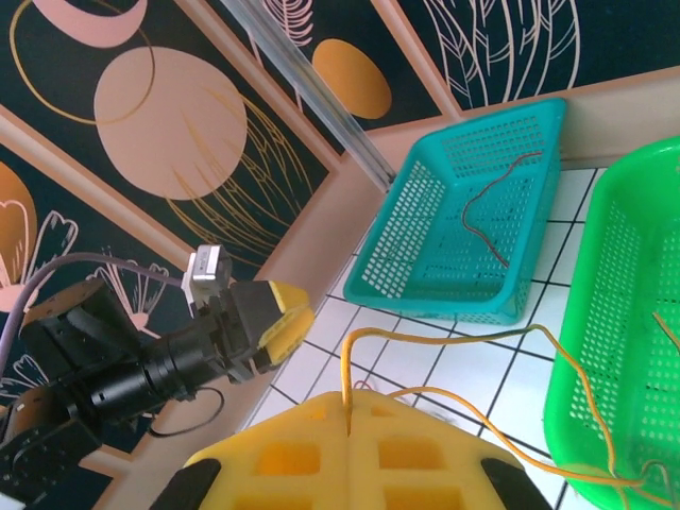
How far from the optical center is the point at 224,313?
0.363m

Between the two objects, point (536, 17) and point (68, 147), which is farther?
point (68, 147)

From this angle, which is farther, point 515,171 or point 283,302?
point 515,171

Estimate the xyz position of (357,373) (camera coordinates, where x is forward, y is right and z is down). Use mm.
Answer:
(658, 28, 179)

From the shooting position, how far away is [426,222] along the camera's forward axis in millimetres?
731

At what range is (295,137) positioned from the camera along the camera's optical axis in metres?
0.855

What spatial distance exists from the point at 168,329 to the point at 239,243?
202mm

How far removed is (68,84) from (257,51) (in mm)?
327

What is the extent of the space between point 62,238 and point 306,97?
51.0 cm

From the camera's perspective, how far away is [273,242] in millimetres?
850

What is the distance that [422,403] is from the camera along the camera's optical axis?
1.812 ft

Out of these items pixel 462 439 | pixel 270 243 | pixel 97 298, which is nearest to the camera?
pixel 462 439

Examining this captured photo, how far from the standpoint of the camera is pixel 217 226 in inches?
30.66

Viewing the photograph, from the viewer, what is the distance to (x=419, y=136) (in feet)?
2.703

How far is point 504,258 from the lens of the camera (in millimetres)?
603

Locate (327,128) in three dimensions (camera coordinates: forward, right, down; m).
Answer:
(0.896, -0.025, -0.281)

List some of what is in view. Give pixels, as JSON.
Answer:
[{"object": "yellow cable", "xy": [347, 367]}]

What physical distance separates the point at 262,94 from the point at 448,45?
0.362m
